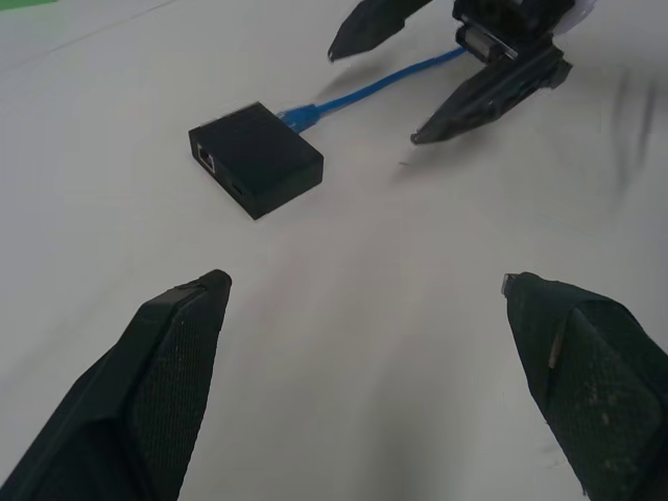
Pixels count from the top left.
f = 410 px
Say which is nearer to the lens: pixel (284, 116) or pixel (650, 365).
Pixel (650, 365) is closest.

What is the distance between the camera and pixel (391, 195)? [cm]
Maybe 24.2 cm.

Seen from the camera, which is farther off, pixel (477, 93) or pixel (576, 398)?
The farther one is pixel (477, 93).

Checking: how far is pixel (166, 473) from my camera right now? [cm]
Estimated at 6.7 cm.

